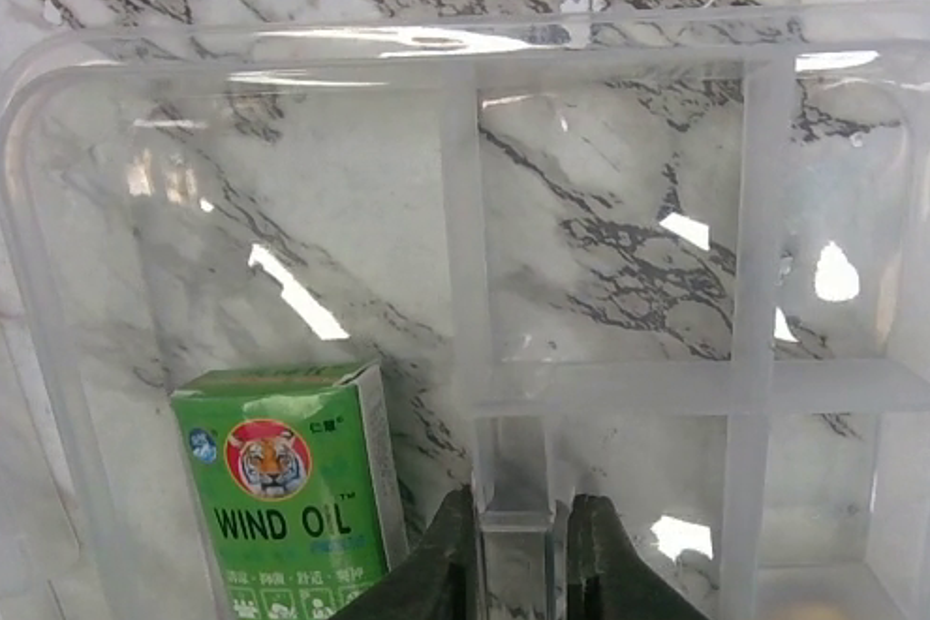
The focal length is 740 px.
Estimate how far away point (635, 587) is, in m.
0.09
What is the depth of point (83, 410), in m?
0.15
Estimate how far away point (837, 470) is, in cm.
15.1
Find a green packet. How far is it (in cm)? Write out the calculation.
Position in the image: (288, 444)
Edge pixels: (206, 522), (392, 471)
Size in the image = √((392 − 206)² + (522 − 471)²) = 193 px
Physical size ≈ 3.4 cm
Depth = focal length × physical size / size in the image = 740 × 3.4 / 193 = 13.0 cm
